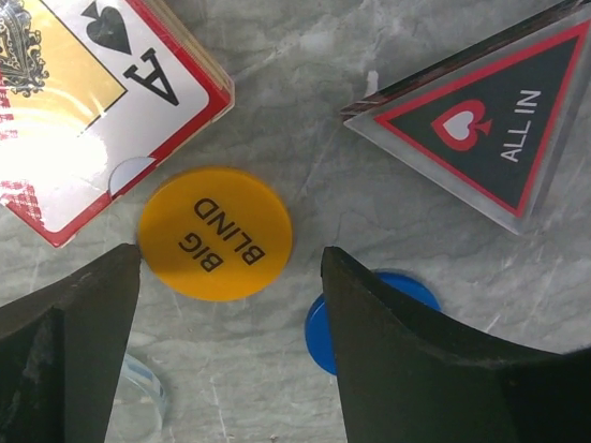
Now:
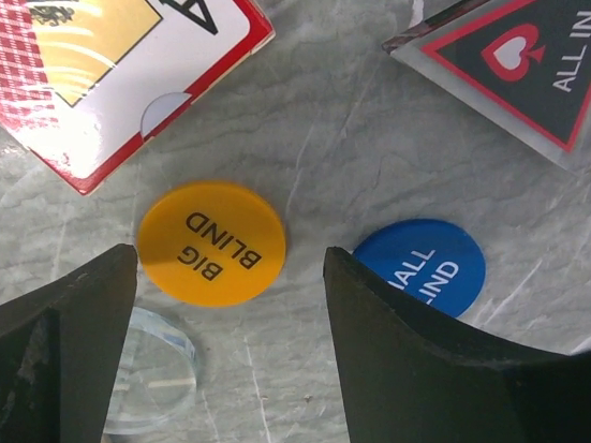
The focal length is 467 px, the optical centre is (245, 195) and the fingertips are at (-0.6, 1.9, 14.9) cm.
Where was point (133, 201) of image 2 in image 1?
[104, 247]
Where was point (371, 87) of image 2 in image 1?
[330, 149]
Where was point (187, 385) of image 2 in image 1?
[153, 423]
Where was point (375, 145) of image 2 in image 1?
[335, 202]
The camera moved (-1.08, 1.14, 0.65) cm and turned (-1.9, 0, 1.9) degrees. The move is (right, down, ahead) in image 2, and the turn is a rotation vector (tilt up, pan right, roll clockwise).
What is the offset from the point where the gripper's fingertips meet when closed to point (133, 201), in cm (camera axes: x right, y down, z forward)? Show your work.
Same point in image 1: (104, 247)
Lens distortion: small
Corrected for the turn = (104, 247) rotated by (1.9, 0, -1.9) degrees = (106, 236)
Parallax in y = 236 - 201 = 35 px
Pixels from centre = 236 - 195 = 41 px
Depth = (focal length · move down - pixels from centre · move ahead) / parallax = (467 · 1.14 - 41 · 0.65) / 35 = (532.38 - 26.65) / 35 = 505.73 / 35 = 14.4 cm
Right of the camera = (x - centre x) · depth / focal length = (133 - 245) · 14.4 / 467 = -3.5 cm
Down from the camera = (y - centre y) · depth / focal length = (201 - 195) · 14.4 / 467 = 0.2 cm
Offset = (right, down, depth) - fingertips = (-3.5, 0.2, 14.4) - (-0.6, 1.9, 14.9) = (-2.9, -1.7, -0.5) cm
If I closed now, would that point be between the fingertips? maybe
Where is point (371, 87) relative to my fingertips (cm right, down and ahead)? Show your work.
Same point in image 1: (330, 149)
Lens distortion: small
Corrected for the turn = (330, 149) rotated by (1.9, 0, -1.9) degrees = (328, 130)
Parallax in x = 328 - 371 = -43 px
Pixels from centre = 328 - 245 = 83 px
Depth = (focal length · move right - pixels from centre · move ahead) / parallax = (467 · (-1.08) - 83 · 0.65) / (-43) = (-504.36 - 53.95) / (-43) = -558.31 / (-43) = 13.0 cm
Right of the camera = (x - centre x) · depth / focal length = (371 - 245) · 13.0 / 467 = 3.5 cm
Down from the camera = (y - centre y) · depth / focal length = (87 - 195) · 13.0 / 467 = -3.0 cm
Offset = (right, down, depth) - fingertips = (3.5, -3.0, 13.0) - (-0.6, 1.9, 14.9) = (4.1, -4.9, -1.9) cm
If I closed now, would that point be between the fingertips? no
